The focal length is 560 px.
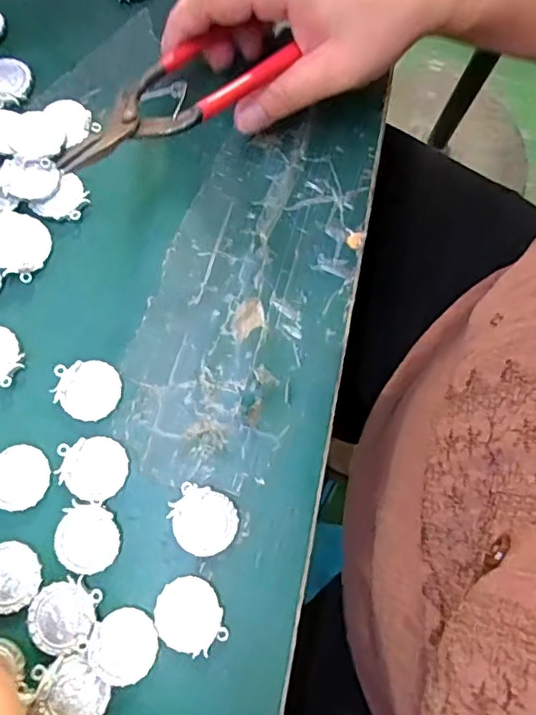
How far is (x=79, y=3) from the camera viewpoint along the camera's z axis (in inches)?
12.09

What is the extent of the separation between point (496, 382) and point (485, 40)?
18.5cm

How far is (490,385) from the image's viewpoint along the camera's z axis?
22.4 cm

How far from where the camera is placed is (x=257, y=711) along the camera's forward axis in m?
0.240

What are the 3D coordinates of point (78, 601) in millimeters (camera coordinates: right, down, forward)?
(-80, 103, 243)

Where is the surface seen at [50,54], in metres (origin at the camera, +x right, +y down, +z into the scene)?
(-0.120, -0.166, 0.298)

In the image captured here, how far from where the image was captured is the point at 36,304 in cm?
27.0

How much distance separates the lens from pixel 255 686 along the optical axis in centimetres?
24.1

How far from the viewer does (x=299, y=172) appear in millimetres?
287

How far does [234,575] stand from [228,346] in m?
0.101

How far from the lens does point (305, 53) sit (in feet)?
0.835

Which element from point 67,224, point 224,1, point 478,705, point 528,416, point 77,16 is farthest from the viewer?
point 77,16

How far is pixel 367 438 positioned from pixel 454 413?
0.151m

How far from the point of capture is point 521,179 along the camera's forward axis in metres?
1.035

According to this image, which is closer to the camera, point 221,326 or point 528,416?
point 528,416

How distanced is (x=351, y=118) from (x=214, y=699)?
0.926ft

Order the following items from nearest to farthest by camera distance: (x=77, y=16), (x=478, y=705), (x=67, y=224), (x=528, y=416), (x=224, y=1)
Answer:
(x=478, y=705)
(x=528, y=416)
(x=224, y=1)
(x=67, y=224)
(x=77, y=16)

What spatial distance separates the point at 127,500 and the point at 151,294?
0.318ft

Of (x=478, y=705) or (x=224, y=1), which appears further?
(x=224, y=1)

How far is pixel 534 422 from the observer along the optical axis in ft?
0.649

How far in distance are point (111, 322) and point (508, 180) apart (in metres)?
0.981

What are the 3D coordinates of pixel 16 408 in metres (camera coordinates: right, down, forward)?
(-0.116, 0.023, 0.260)

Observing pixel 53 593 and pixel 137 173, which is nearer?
pixel 53 593
